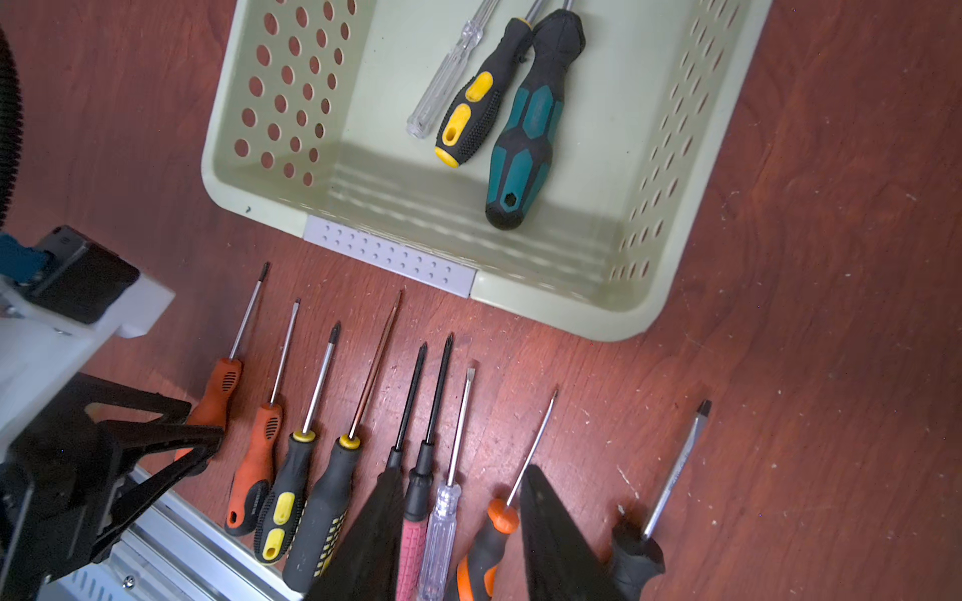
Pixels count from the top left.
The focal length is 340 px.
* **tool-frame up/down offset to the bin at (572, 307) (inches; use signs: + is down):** -1.2
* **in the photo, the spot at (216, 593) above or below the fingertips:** below
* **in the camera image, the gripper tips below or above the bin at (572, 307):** below
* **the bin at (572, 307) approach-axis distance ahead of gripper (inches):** 1.7
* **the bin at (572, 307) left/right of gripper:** right
